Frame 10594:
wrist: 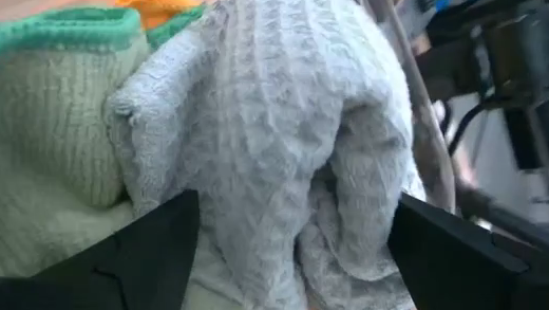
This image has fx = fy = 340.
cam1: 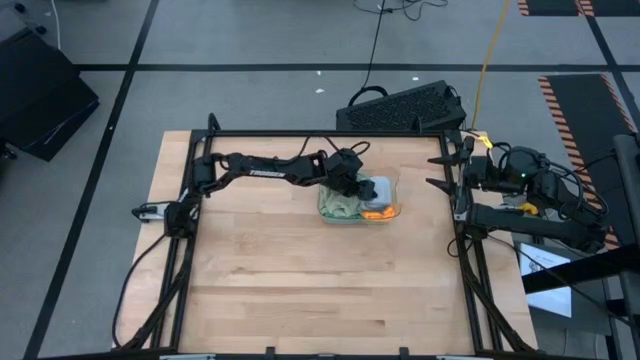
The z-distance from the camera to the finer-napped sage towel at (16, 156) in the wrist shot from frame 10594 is 82 mm.
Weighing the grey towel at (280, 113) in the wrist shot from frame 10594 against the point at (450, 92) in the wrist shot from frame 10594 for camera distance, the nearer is the grey towel at (280, 113) in the wrist shot from frame 10594.
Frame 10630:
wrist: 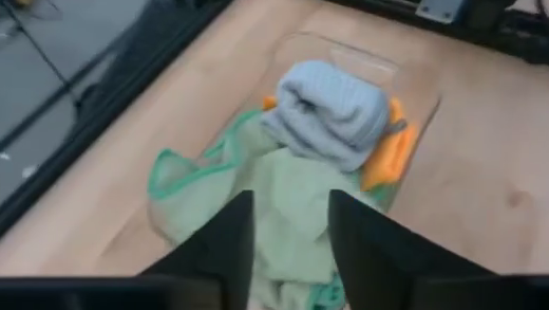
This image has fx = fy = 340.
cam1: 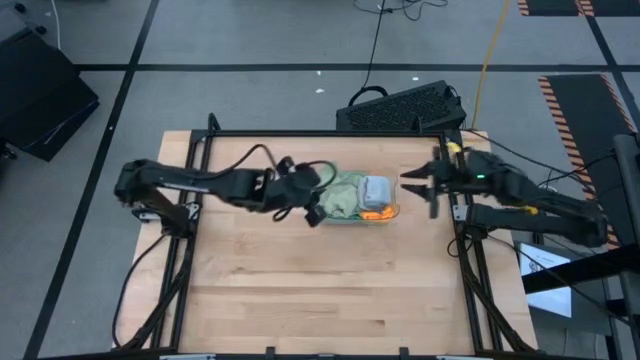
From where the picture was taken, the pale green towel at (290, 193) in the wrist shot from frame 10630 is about 274 mm away.
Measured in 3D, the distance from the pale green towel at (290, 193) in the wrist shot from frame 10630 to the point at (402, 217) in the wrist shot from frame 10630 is 149 mm.
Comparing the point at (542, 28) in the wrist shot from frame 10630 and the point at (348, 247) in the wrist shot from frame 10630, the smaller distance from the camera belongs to the point at (348, 247) in the wrist shot from frame 10630.
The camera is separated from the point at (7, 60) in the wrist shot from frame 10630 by 1799 mm.
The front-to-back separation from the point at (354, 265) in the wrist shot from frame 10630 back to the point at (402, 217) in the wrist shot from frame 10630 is 268 mm.
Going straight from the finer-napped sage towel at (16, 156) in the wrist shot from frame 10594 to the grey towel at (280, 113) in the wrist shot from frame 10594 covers 67 mm.
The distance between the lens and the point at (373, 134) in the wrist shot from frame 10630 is 285 mm.
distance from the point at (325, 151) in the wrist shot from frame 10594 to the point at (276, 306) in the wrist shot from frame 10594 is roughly 43 mm
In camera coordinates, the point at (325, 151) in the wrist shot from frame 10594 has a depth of 83 mm.
